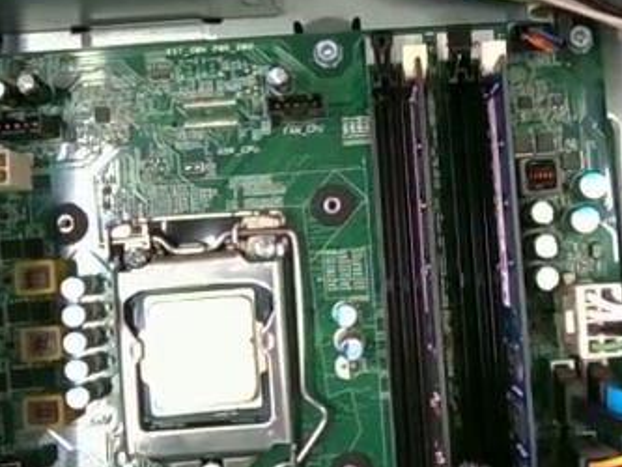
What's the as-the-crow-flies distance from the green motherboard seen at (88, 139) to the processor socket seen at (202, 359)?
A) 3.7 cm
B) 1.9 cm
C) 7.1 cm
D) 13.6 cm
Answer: C) 7.1 cm
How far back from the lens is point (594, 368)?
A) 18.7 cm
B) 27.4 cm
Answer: A) 18.7 cm
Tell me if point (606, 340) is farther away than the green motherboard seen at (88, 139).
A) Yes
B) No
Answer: B) No
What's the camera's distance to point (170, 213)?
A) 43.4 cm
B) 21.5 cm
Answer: B) 21.5 cm
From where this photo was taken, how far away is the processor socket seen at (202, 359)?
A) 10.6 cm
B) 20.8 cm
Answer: B) 20.8 cm
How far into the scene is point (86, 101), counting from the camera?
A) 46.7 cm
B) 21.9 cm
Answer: B) 21.9 cm
